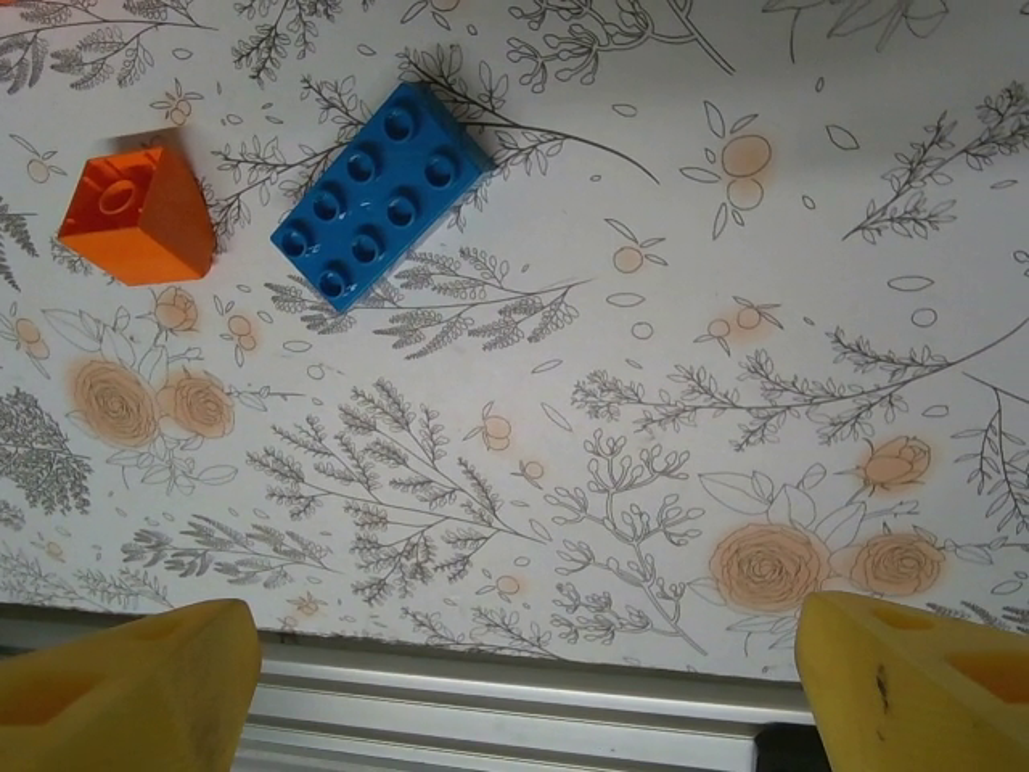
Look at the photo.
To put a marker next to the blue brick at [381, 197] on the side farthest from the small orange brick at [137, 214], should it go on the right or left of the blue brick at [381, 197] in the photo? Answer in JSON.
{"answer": "right"}
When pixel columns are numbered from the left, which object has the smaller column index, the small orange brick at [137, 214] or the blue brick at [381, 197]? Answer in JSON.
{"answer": "the small orange brick"}
